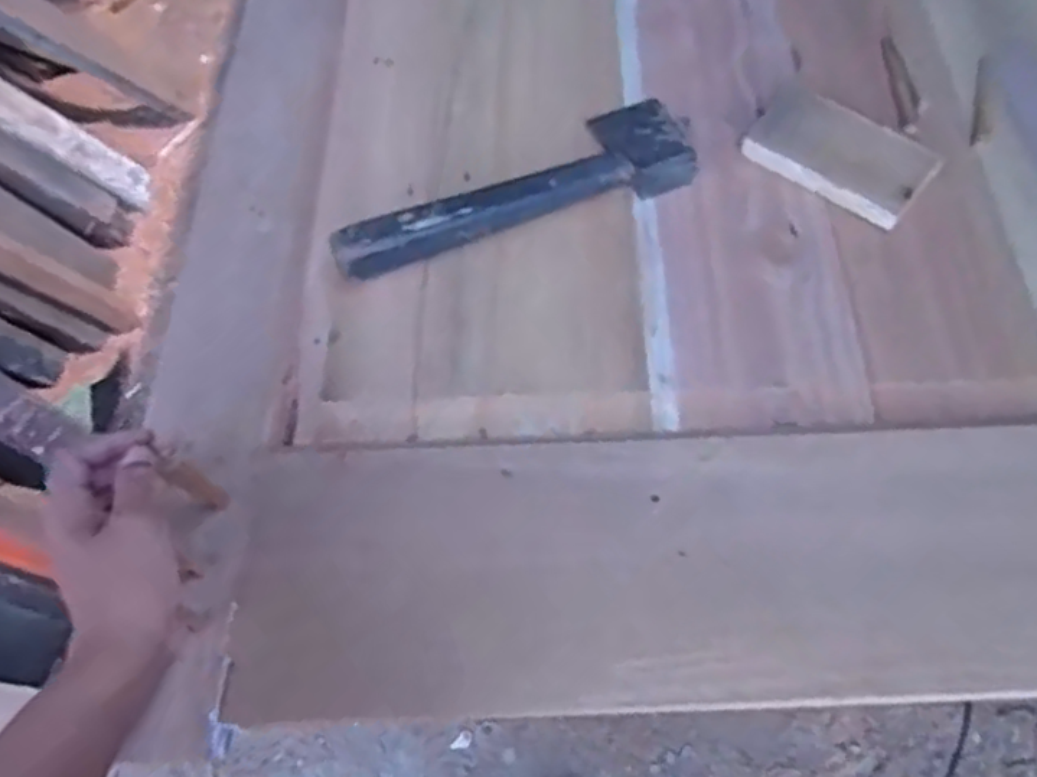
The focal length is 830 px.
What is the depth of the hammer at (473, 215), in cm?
74.7
